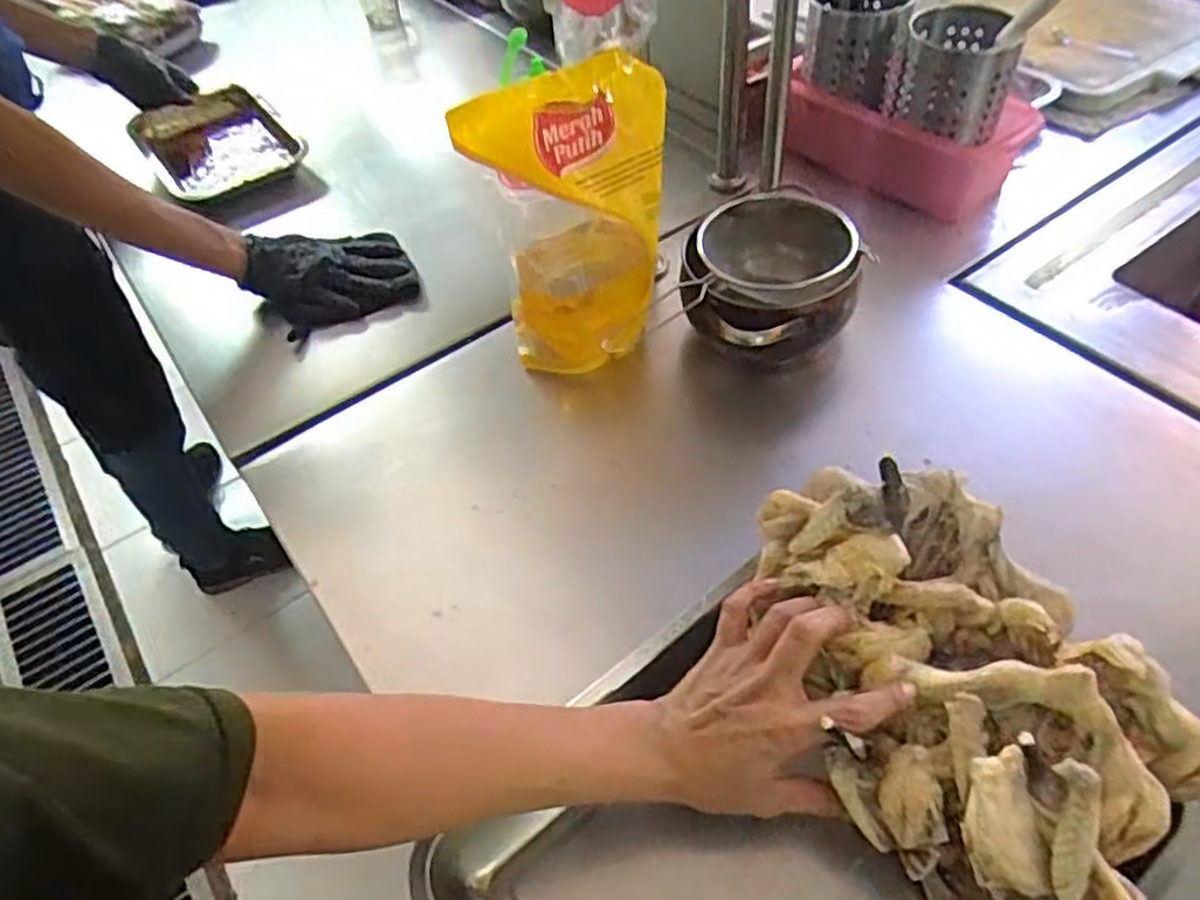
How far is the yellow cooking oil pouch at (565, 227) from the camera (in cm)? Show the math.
Edge pixels: (561, 67), (559, 375)
True size ≈ 29.2 cm
Size in the image = √((561 − 559)² + (375 − 67)²) = 308 px
Focal length ≈ 790 px
Distance = focal length × true size ÷ size in the image = 790 × 29.2 ÷ 308 = 74.9 cm
